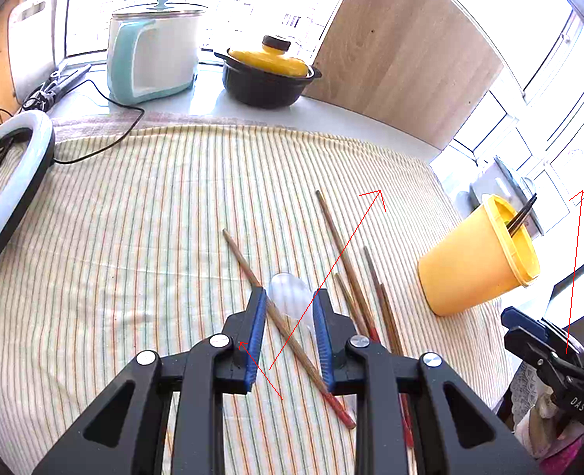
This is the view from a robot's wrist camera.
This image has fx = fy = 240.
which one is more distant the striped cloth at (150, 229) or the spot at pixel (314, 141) spot at pixel (314, 141)
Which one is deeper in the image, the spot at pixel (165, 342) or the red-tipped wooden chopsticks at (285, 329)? red-tipped wooden chopsticks at (285, 329)
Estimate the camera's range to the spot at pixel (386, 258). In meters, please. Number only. 0.285
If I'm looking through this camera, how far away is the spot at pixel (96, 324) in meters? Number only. 0.134
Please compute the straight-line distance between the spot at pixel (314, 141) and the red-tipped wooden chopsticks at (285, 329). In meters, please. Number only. 0.282
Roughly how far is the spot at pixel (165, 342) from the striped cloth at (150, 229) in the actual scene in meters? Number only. 0.101
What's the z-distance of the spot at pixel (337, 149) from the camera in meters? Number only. 0.371
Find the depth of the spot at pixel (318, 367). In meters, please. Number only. 0.188
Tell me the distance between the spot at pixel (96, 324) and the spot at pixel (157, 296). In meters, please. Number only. 0.060
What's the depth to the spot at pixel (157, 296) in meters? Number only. 0.168
